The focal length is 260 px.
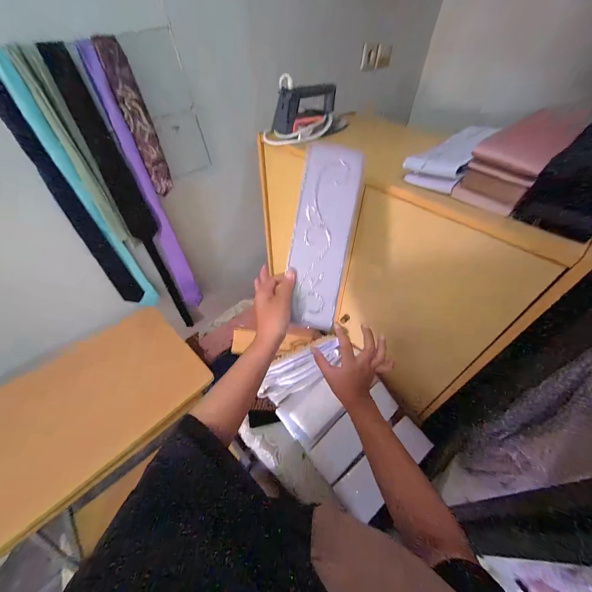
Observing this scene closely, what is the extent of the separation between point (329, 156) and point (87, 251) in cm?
84.2

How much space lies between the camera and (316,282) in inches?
16.16

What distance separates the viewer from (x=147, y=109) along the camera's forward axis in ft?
2.309

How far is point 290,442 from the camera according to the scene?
2.230ft

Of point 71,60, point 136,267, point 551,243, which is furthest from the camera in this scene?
point 136,267

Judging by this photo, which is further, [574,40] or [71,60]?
[71,60]

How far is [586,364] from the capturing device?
429 mm

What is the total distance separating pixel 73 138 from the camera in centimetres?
66.0

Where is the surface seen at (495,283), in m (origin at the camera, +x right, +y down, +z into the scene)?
(0.467, -0.029, 0.597)

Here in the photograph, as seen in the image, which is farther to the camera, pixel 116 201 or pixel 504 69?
pixel 116 201

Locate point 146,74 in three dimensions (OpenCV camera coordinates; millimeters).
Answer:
(-384, -568, 656)

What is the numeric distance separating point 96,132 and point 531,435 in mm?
1215

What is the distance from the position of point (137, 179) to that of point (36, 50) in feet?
0.989

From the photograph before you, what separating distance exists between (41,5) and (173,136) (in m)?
0.333

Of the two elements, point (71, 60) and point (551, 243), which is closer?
point (551, 243)

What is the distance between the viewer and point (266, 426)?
2.329 ft

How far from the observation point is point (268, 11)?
823mm

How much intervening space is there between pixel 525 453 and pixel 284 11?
4.437ft

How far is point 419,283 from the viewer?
747 millimetres

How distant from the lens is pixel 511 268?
22.12 inches

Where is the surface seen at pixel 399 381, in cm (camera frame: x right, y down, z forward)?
(31.4, 25.9, 77.7)

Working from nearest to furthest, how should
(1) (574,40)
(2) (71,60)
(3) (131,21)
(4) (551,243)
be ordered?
(4) (551,243) < (1) (574,40) < (2) (71,60) < (3) (131,21)

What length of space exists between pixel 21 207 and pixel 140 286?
45.7 cm
